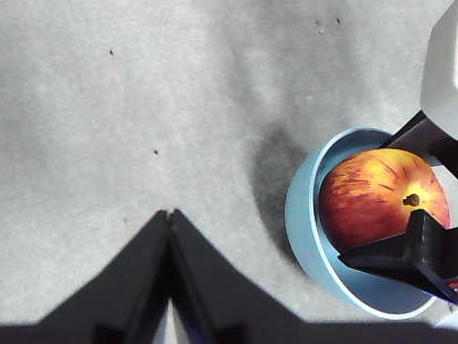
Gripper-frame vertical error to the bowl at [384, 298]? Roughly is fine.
15 cm down
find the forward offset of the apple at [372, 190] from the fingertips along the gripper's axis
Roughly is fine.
16 cm
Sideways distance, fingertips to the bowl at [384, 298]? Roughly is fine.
14 cm right
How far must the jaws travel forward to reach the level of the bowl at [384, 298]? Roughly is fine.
16 cm
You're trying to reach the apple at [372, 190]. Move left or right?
right
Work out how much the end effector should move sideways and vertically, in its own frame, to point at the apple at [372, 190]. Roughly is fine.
12 cm right, then 7 cm down
